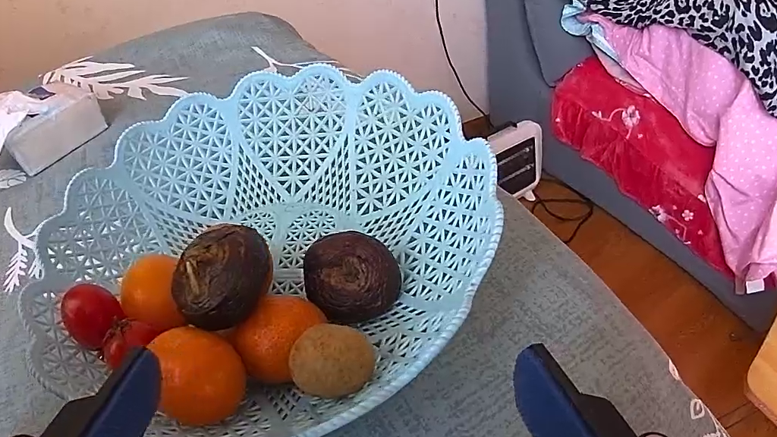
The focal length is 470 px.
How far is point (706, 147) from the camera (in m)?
0.829
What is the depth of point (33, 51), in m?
0.914
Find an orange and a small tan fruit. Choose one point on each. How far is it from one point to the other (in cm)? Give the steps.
Orange: at (199, 375), depth ≈ 14.2 cm
Small tan fruit: at (333, 360), depth ≈ 14.0 cm
Offset in the image plane ≈ 4.4 cm
Depth offset = 14.2 - 14.0 = 0.2 cm
Distance = √(offset in the image plane² + depth offset²) = √(4.4² + 0.2²) = 4.4 cm
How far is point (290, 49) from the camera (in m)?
0.471
